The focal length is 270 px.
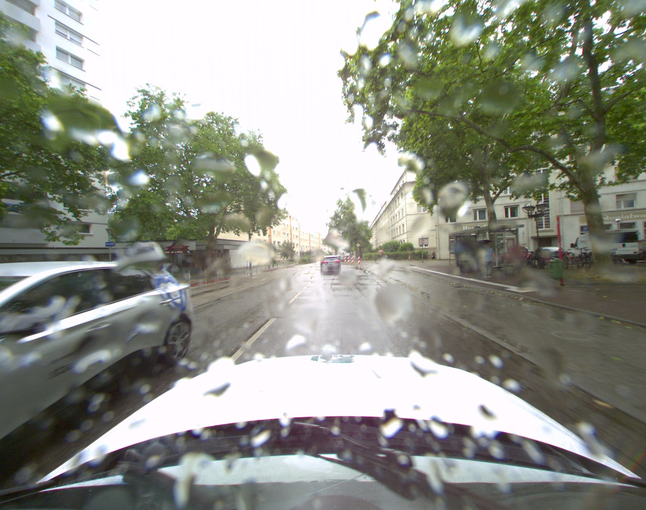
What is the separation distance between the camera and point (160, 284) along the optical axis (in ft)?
12.7

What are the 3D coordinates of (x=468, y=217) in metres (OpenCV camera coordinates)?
(19.46, -4.91, 35.11)

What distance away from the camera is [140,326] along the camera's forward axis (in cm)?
321

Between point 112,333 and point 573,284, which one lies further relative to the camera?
point 573,284

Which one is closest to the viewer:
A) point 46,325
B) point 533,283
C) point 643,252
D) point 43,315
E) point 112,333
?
point 43,315

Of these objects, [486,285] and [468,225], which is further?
[468,225]

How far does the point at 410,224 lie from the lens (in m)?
47.1

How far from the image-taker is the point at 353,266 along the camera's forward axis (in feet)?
131

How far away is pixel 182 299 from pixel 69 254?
3521 cm

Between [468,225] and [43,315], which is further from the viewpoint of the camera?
[468,225]

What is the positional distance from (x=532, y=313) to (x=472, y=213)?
3274cm

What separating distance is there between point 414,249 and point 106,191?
42.9 metres

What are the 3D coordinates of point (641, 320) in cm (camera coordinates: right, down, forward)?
(623, 127, 508)

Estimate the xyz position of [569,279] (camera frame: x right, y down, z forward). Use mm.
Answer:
(9637, 958, 10205)

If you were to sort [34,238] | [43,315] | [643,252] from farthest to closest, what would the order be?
[34,238] > [643,252] > [43,315]

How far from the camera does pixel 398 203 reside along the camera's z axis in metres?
55.7

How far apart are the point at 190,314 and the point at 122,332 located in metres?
1.24

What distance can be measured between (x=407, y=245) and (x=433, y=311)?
36.2 meters

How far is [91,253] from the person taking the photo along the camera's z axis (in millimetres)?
30824

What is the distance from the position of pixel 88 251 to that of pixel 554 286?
4046 cm

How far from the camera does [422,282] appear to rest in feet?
45.5

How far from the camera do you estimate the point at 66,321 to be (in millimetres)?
2263

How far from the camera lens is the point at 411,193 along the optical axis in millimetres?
16709
